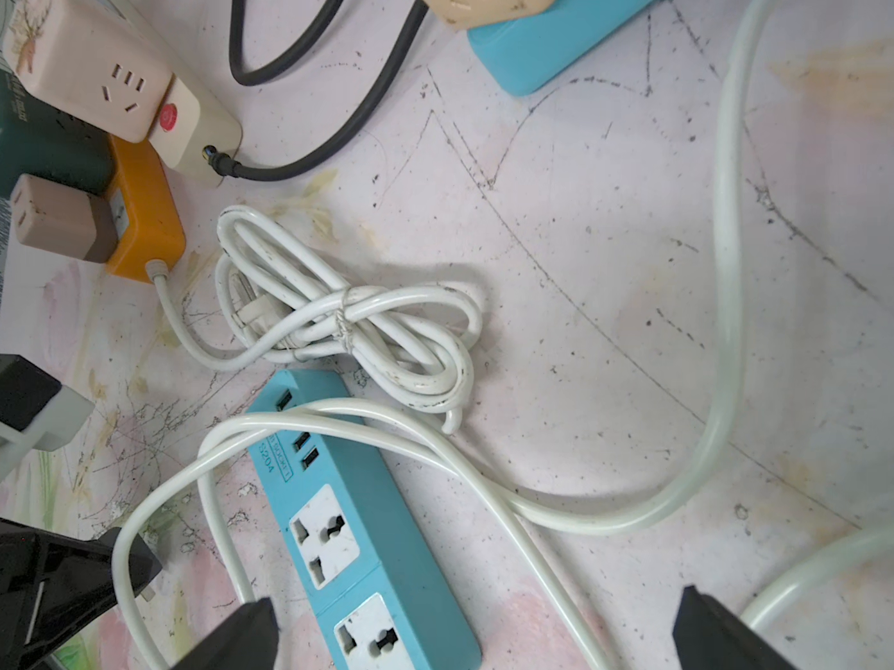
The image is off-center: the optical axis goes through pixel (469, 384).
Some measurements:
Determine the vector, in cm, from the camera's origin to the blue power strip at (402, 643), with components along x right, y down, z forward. (-2.7, 10.0, 17.3)
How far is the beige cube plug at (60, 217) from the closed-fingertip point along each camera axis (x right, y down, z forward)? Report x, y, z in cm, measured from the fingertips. (-26.2, -14.5, 17.9)
